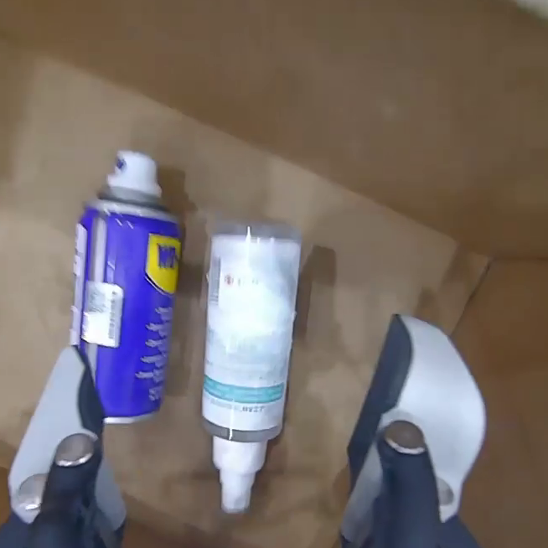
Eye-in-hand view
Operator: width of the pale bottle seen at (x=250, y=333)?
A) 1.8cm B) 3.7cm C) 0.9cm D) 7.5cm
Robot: B
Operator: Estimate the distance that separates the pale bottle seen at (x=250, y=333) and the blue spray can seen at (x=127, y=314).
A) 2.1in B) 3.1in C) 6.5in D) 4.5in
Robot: A
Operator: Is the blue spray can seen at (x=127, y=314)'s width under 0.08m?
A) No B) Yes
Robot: B
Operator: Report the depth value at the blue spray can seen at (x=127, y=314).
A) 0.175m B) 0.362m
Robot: A
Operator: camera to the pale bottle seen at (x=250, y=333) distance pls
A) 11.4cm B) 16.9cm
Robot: B
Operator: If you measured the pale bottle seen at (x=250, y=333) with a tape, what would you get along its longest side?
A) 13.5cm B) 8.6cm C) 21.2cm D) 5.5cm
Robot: A
